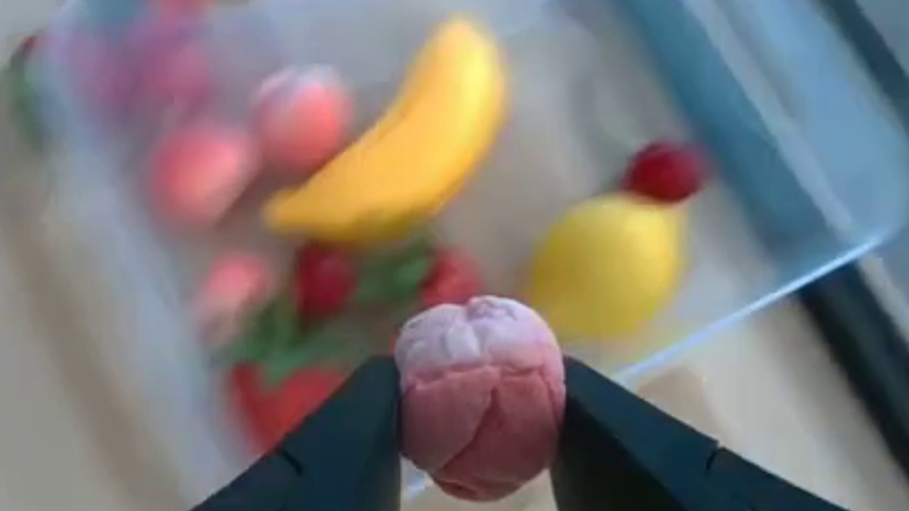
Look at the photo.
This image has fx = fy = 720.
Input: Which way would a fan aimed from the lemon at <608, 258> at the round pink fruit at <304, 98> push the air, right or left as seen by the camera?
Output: Left
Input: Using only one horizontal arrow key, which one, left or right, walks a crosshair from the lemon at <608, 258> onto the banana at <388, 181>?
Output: Left
